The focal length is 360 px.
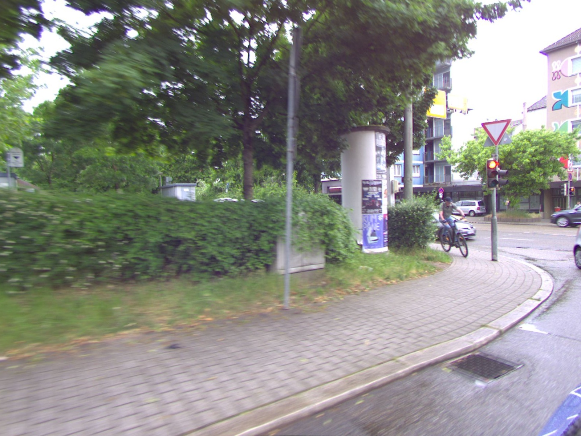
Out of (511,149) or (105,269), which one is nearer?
(105,269)

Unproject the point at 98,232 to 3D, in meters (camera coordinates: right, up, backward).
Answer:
(-2.74, -0.20, -5.16)

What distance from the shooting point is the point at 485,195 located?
38797mm

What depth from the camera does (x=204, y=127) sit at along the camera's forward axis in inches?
212

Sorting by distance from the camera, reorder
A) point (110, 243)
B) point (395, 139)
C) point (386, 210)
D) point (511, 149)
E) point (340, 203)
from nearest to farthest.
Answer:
point (110, 243) → point (340, 203) → point (386, 210) → point (395, 139) → point (511, 149)

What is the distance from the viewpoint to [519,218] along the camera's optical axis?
29.6 m

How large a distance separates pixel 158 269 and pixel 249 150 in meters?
3.49

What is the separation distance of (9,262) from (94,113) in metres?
2.54

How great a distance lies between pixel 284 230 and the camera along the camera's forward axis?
6327 mm

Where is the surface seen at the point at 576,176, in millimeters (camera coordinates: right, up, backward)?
(22561, 3131, -28273)

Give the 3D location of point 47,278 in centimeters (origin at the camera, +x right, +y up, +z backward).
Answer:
(-344, -82, -512)

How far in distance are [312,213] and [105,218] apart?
3449 mm

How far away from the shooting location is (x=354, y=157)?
918 cm

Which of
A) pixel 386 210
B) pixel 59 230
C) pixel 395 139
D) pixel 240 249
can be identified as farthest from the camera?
pixel 395 139

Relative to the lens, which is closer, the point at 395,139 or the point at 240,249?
the point at 240,249

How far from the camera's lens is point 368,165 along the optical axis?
357 inches

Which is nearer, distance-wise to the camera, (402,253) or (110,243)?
(110,243)

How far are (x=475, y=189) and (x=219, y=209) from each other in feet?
152

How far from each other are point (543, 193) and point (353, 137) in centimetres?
3439

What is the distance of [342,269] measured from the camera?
23.0 feet

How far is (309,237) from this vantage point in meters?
6.53

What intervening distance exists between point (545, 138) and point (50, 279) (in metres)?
33.3

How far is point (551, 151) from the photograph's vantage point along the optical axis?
2807 cm
